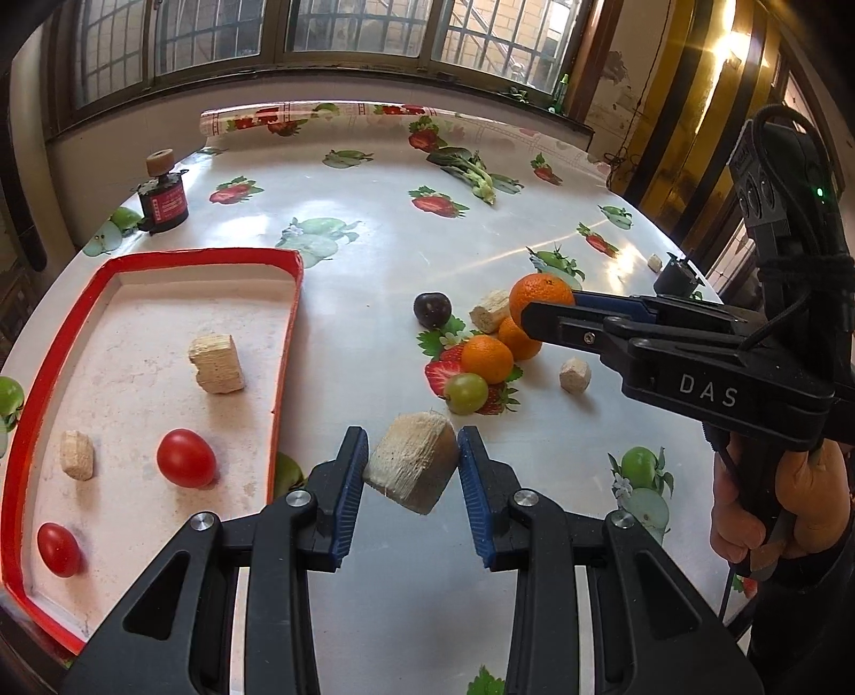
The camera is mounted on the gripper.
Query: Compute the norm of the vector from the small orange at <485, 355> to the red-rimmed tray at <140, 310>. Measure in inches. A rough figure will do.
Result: 11
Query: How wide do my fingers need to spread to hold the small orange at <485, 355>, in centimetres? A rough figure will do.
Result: 4
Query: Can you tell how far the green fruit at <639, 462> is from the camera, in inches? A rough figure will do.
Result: 8
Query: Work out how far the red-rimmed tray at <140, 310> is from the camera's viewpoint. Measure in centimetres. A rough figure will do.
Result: 21
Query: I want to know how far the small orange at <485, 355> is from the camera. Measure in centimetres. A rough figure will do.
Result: 21
